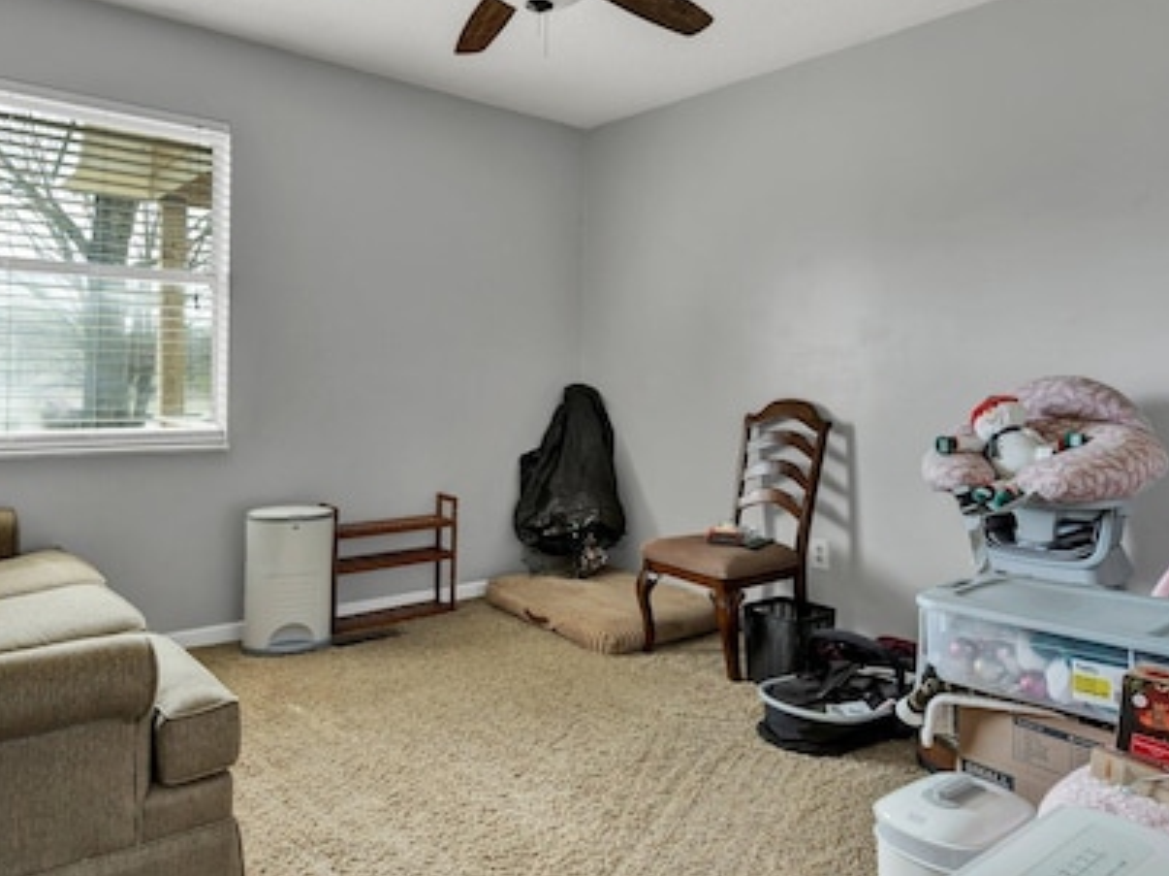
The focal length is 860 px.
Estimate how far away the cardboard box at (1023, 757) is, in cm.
210.9
